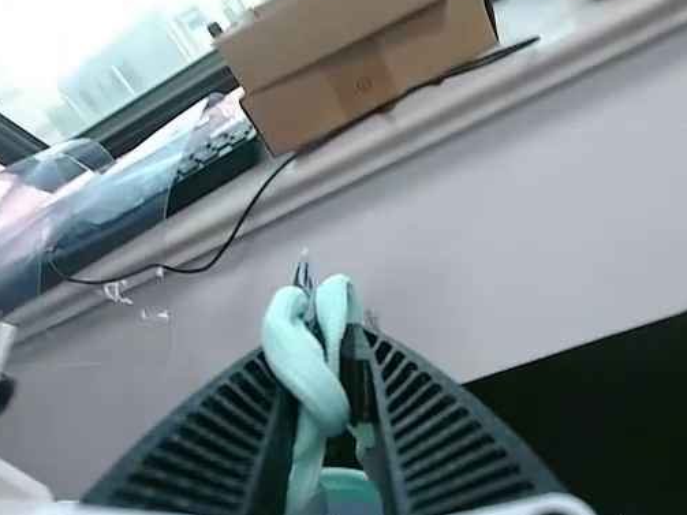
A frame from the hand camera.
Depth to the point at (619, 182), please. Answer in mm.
459

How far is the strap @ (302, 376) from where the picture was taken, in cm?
11.6

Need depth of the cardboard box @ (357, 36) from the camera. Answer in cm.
43.8

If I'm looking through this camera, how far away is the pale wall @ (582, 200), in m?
0.472

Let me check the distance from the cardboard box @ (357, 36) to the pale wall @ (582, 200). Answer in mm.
213

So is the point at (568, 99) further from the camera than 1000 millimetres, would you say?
No.

